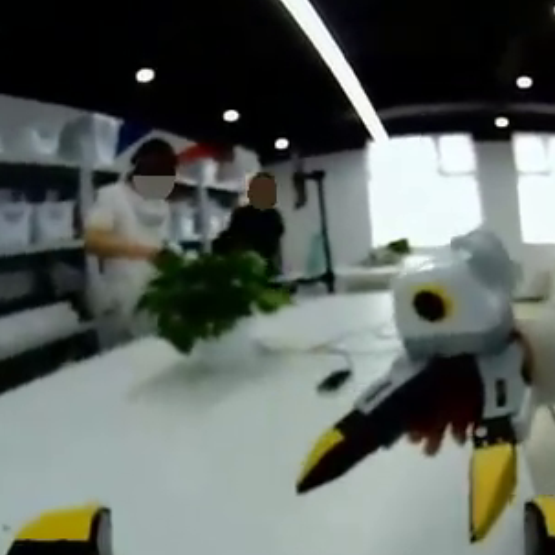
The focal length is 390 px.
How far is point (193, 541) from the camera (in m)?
0.35
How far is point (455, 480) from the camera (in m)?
0.41
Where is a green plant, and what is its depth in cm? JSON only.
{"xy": [196, 299], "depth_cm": 81.8}
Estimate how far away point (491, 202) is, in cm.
472.5
